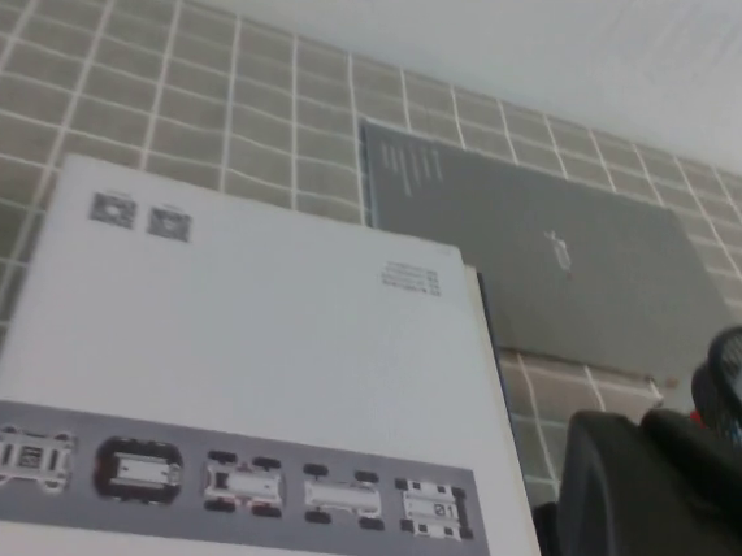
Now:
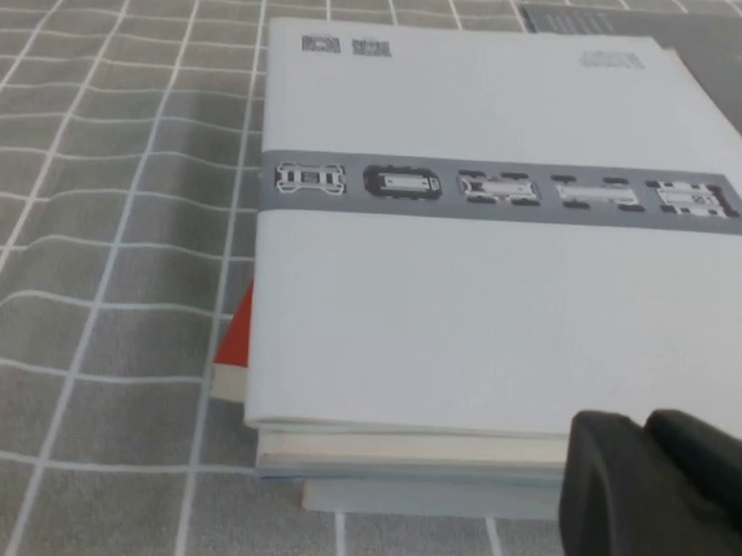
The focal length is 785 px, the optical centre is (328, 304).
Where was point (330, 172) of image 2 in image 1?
[58, 448]
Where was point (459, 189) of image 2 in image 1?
[201, 484]
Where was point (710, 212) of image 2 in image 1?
[446, 531]
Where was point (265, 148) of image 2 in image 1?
out of view
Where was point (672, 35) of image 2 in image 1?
[494, 196]
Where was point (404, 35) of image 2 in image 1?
[209, 208]
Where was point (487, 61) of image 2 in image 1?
[286, 265]
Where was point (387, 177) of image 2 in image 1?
[124, 460]
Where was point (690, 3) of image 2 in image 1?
[522, 148]
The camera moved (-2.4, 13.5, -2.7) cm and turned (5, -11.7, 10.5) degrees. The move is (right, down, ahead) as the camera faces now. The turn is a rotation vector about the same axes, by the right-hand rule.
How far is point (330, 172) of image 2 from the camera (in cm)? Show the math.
In image 1: (58, 448)
Lens distortion: small
Without the rotation = (58, 448) rotated by (-5, 11.7, -10.5) degrees = (259, 544)
Shift in y = 544 - 172 = 372 px
Pixels from centre = 544 - 304 = 240 px
Depth = (focal length × move down - pixels from centre × move ahead) / shift = (785 × 13.5 - 240 × (-2.7)) / 372 = (10597.5 - (-648)) / 372 = 11245.5 / 372 = 30.2 cm
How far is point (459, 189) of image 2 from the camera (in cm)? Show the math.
In image 1: (201, 484)
Lens distortion: small
Without the rotation = (201, 484) rotated by (-5, 11.7, -10.5) degrees = (402, 562)
Shift in y = 562 - 189 = 373 px
Pixels from centre = 562 - 304 = 258 px
Depth = (focal length × move down - pixels from centre × move ahead) / shift = (785 × 13.5 - 258 × (-2.7)) / 373 = (10597.5 - (-696.6)) / 373 = 11294.1 / 373 = 30.3 cm
